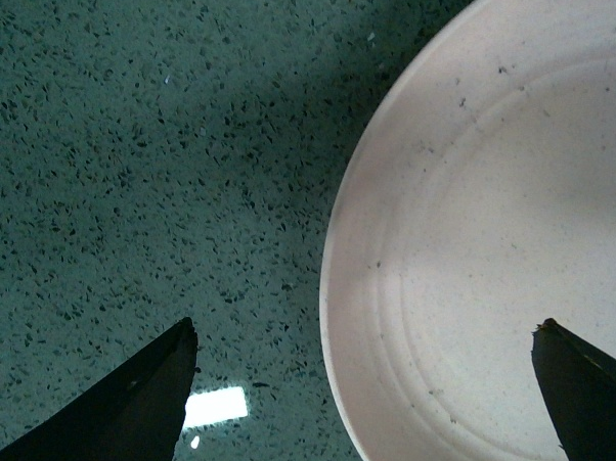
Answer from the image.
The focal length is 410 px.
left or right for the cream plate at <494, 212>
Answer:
right
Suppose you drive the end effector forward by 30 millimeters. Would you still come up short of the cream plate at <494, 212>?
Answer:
Yes.
